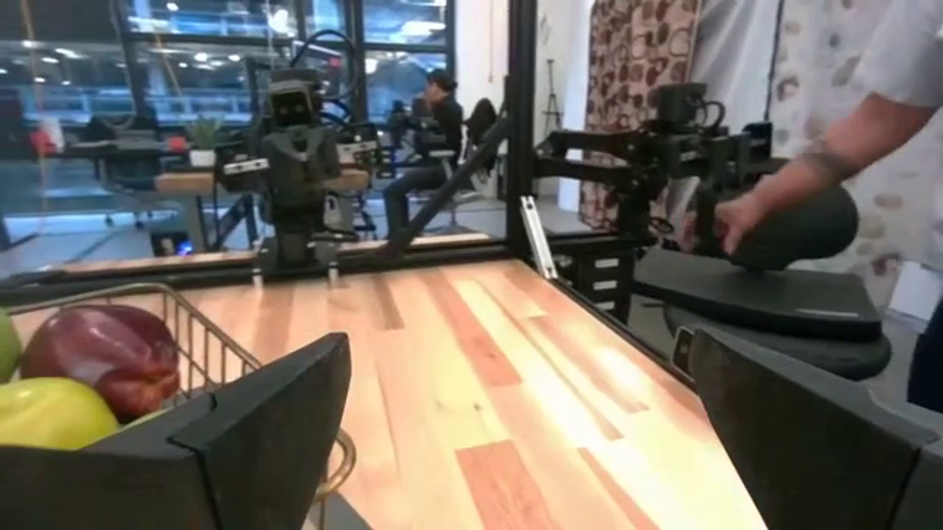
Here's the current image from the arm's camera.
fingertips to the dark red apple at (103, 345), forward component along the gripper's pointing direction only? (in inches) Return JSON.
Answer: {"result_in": 5.8}
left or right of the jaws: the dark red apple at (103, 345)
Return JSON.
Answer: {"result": "left"}
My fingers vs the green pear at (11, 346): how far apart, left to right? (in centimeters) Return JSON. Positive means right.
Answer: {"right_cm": -27.8}
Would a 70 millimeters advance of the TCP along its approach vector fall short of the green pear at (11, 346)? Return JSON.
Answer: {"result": true}
